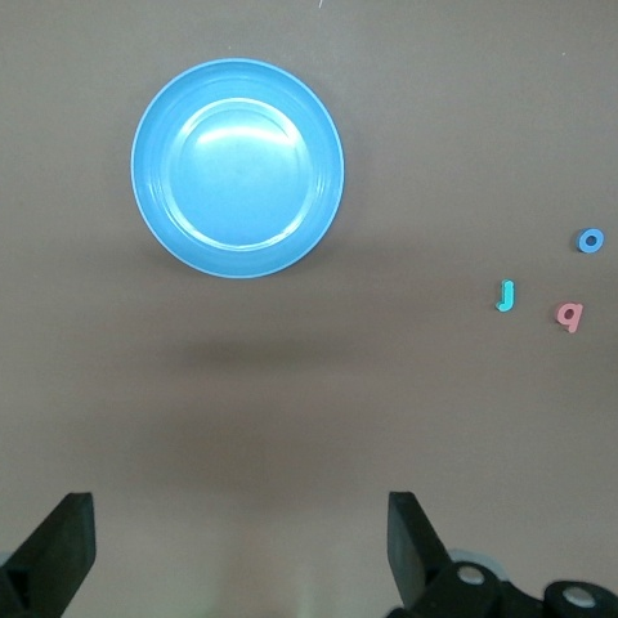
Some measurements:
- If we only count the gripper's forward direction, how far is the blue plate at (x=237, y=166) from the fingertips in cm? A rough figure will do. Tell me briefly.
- 33 centimeters along the approach axis.
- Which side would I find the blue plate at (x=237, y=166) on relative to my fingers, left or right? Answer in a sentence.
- The answer is left.
